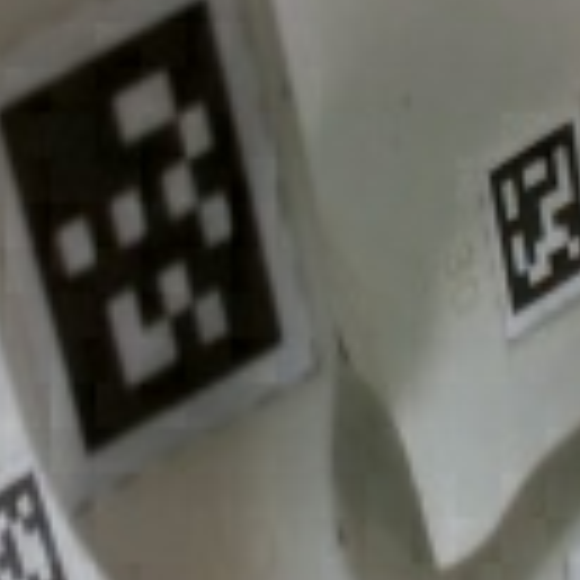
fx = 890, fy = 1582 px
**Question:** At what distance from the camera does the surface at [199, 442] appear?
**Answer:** I'd estimate 0.089m.

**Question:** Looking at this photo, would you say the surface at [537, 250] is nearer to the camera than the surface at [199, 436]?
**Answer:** Nope

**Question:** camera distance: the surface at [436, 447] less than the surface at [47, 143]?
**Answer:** Nope

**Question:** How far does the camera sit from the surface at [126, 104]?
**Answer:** It's about 0.084m away.

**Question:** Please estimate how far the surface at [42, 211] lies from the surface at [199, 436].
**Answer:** They're about 0.018m apart.

